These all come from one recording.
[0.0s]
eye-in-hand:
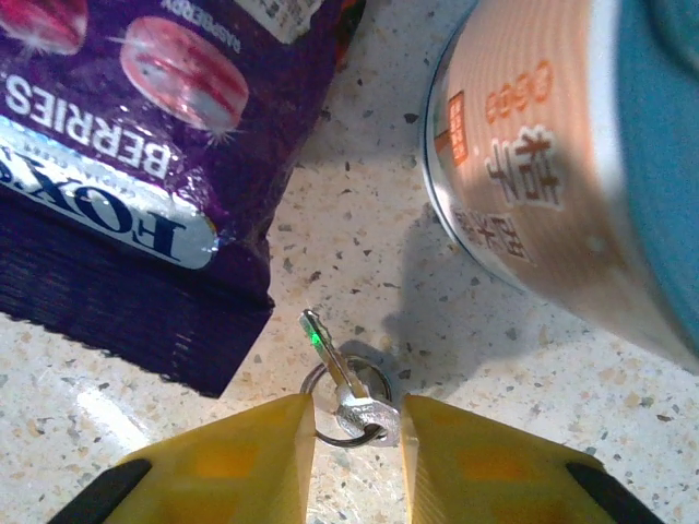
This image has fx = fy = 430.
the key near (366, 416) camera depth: 9.2 cm
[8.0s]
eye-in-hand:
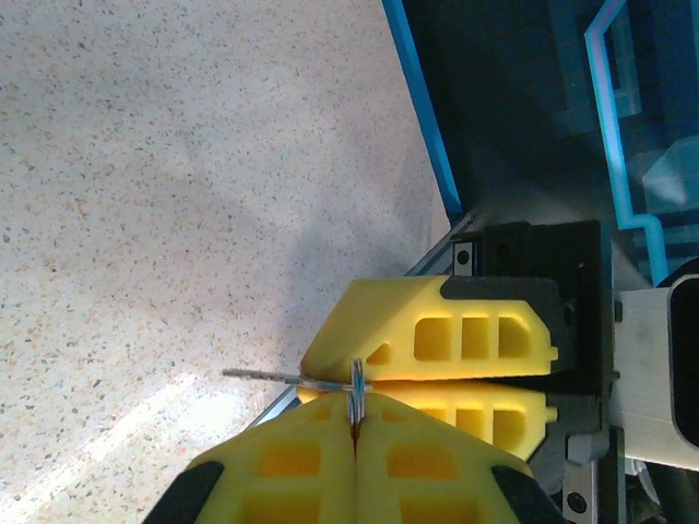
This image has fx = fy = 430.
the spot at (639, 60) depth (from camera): 47.0 cm
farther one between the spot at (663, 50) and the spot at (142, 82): the spot at (663, 50)
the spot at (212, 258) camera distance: 32.2 cm
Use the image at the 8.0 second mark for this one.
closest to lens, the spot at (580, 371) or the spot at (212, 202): the spot at (580, 371)
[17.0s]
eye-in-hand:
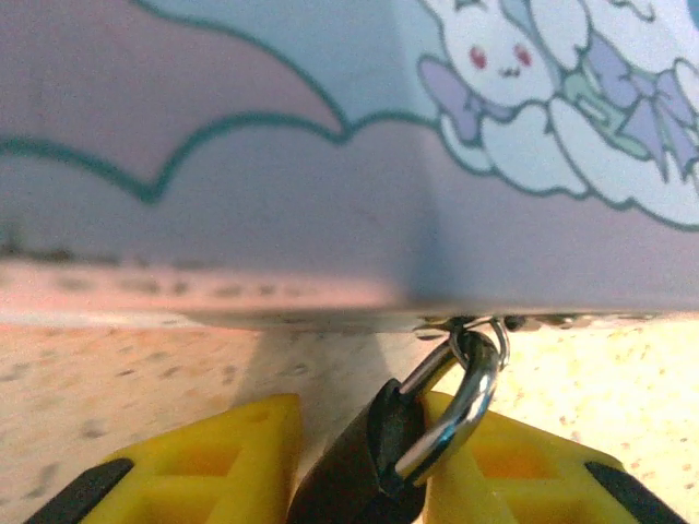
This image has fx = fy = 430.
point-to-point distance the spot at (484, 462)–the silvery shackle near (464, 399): 1.3 cm
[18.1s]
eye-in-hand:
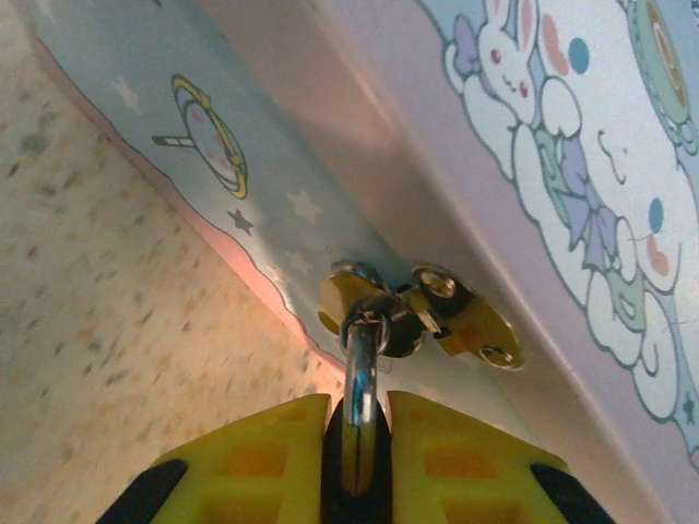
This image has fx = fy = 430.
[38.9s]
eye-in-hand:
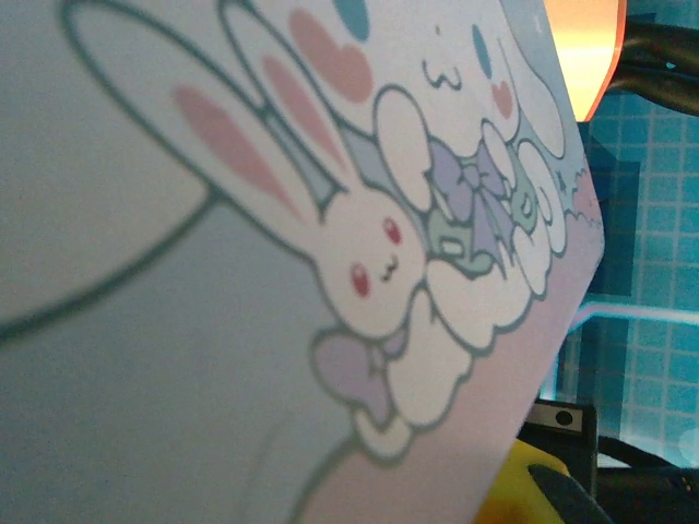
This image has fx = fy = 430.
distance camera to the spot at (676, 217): 52.4 cm
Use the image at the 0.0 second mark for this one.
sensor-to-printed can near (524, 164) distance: 4.7 cm
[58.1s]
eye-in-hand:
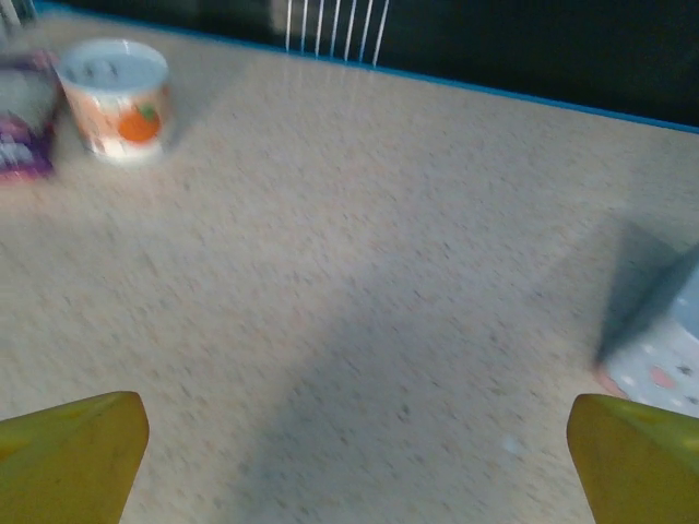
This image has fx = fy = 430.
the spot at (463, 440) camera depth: 24.3 cm
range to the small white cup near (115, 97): 29.5 cm
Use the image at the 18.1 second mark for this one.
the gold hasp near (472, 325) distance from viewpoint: 6.1 cm
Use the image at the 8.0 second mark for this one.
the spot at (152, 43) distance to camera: 29.9 cm
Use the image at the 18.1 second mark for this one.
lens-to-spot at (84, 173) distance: 9.0 cm
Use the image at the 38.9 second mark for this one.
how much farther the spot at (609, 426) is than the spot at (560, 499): 47.8 cm
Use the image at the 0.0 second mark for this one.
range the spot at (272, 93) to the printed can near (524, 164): 3.9 cm
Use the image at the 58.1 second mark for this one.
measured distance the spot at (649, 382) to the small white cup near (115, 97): 39.6 cm
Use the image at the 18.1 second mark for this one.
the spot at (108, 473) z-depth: 8.6 cm
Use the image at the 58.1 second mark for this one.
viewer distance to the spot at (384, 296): 29.9 cm
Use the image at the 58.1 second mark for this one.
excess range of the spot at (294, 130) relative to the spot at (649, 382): 14.8 cm
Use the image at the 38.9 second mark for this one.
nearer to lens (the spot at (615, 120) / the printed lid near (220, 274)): the printed lid near (220, 274)
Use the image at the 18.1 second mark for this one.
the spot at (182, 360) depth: 9.7 cm
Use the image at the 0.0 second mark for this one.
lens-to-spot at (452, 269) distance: 9.6 cm
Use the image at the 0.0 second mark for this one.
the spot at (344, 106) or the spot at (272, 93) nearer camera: the spot at (272, 93)
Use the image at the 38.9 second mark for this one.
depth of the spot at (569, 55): 32.6 cm
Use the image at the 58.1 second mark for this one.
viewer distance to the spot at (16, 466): 6.2 cm
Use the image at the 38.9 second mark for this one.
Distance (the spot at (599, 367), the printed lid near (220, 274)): 61.6 cm
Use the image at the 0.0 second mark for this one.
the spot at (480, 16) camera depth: 6.7 cm
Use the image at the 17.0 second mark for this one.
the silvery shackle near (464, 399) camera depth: 6.7 cm
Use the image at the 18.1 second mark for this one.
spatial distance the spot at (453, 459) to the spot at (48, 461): 7.6 cm
